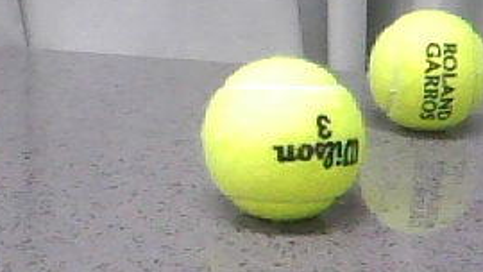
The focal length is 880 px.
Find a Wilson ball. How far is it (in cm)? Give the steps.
Position in the image: (285, 138)
Endpoints: (226, 82), (340, 196)
Apparent span = √((340 − 226)² + (196 − 82)²) = 161 px
Actual span ≈ 6.4 cm
Depth = focal length × actual span / apparent span = 880 × 6.4 / 161 = 35.0 cm
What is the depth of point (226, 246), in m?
0.35
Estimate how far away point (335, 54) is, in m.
0.63
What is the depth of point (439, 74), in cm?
46.4
